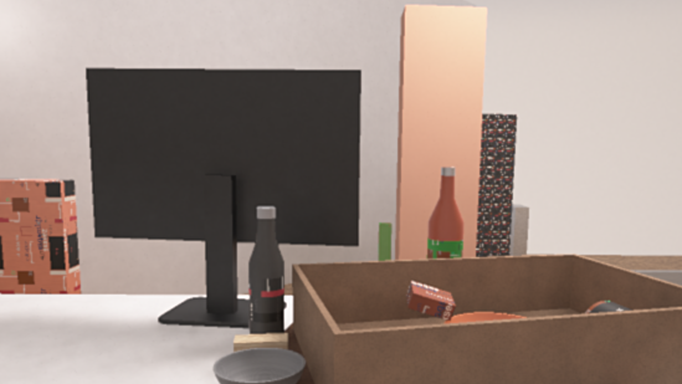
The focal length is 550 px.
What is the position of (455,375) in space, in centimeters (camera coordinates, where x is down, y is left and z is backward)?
(22.7, -14.1, -65.8)

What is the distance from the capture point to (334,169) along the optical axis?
1054 millimetres

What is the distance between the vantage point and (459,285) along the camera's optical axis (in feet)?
3.528

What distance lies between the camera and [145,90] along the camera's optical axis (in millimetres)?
1101

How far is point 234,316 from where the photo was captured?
3.494 ft

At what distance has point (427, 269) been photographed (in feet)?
3.474

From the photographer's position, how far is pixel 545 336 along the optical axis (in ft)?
2.233

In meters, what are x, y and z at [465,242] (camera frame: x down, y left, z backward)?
(0.220, -0.537, -2.332)

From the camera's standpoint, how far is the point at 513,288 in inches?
43.37

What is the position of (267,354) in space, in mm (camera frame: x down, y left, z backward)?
(236, 106, -790)

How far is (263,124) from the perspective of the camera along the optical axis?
3.509 ft

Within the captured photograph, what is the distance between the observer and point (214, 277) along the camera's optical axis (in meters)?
1.080
